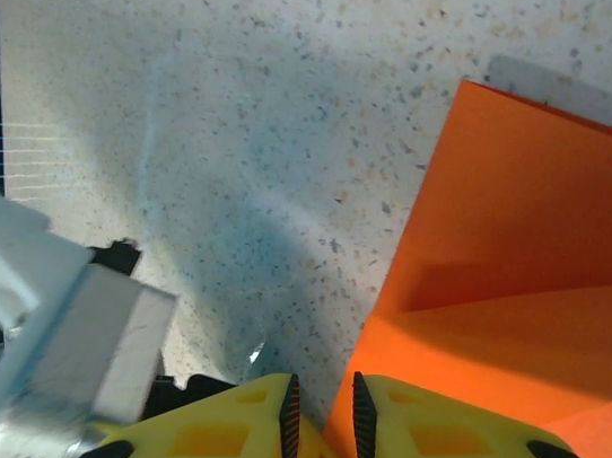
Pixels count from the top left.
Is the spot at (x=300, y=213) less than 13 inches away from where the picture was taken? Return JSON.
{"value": true}
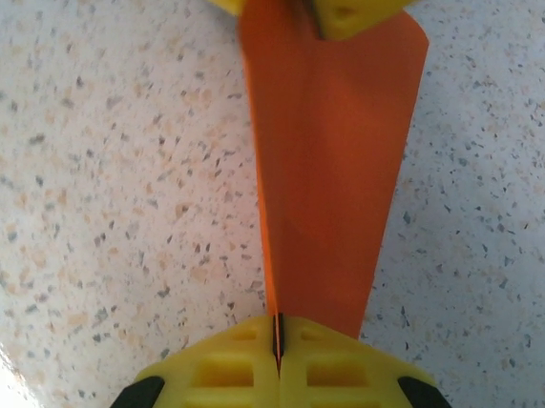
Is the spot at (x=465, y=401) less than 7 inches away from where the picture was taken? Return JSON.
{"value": true}
